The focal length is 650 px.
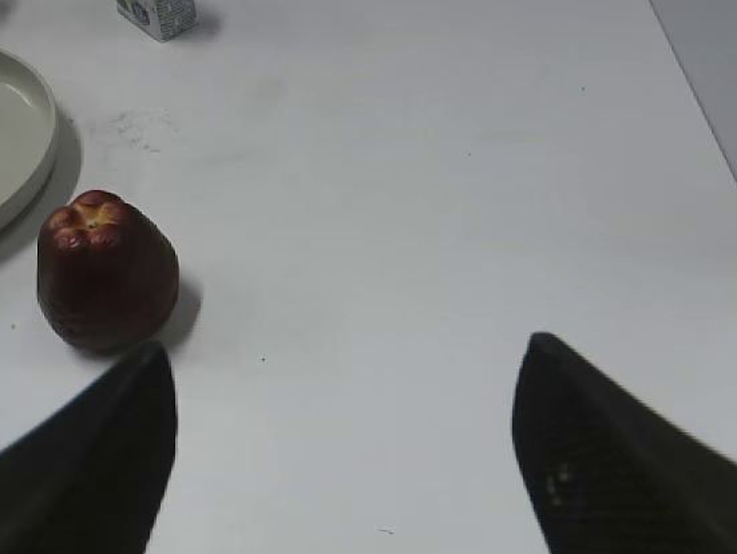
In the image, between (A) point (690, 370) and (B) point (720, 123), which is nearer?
(A) point (690, 370)

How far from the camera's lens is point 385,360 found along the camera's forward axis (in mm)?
352

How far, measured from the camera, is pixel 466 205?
0.416 m

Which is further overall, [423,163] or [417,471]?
[423,163]

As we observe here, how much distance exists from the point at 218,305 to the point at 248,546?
0.434 ft

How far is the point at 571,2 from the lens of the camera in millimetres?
546

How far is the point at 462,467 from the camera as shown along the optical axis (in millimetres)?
318

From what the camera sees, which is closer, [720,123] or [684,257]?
[684,257]

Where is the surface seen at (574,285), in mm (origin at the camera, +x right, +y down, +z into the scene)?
(118, 5, 380)

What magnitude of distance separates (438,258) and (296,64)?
0.211 metres

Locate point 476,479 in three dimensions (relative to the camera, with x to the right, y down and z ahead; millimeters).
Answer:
(51, 95, 315)

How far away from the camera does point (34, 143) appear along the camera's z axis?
0.438m

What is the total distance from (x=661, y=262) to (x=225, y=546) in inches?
11.14

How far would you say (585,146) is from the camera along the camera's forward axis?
1.464ft

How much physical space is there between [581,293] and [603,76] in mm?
200

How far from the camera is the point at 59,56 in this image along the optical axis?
0.510 meters

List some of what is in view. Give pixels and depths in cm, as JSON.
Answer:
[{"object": "apple", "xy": [106, 274], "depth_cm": 31.6}]

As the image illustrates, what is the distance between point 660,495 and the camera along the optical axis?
7.7 centimetres
